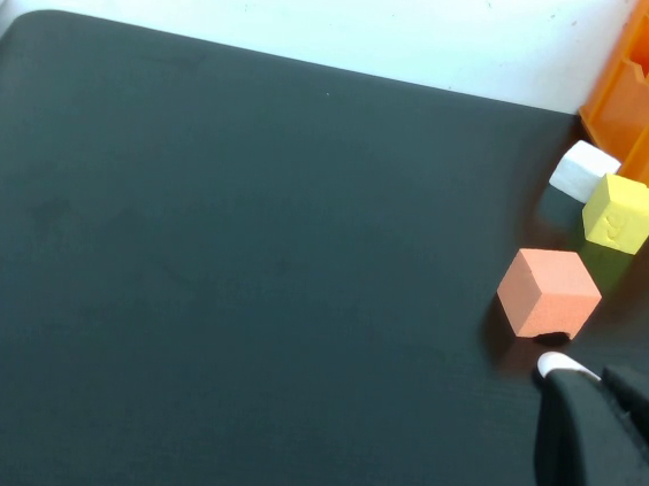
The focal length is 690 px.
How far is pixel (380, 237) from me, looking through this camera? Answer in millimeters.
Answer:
approximately 437 mm
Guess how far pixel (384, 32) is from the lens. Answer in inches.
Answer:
approximately 22.8 in
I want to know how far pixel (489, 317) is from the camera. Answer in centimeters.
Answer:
approximately 40.3 cm
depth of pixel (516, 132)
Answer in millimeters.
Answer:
approximately 579 mm
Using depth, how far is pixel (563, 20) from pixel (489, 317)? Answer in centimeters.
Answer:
approximately 29.9 cm
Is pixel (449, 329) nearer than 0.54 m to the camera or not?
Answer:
yep
